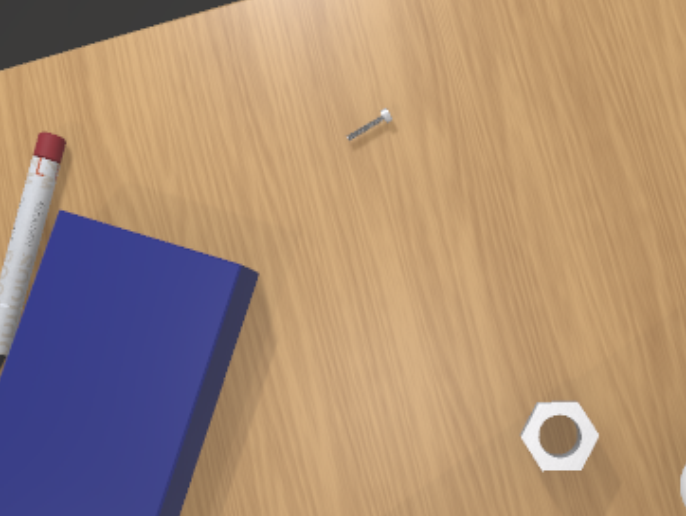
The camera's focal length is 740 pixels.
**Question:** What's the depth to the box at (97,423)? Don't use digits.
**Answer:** Two hundred ninety-nine millimetres.

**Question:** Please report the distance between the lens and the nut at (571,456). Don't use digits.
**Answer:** Two hundred seventy millimetres.

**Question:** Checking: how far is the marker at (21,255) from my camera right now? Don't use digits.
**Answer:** Three hundred thirty-two millimetres.

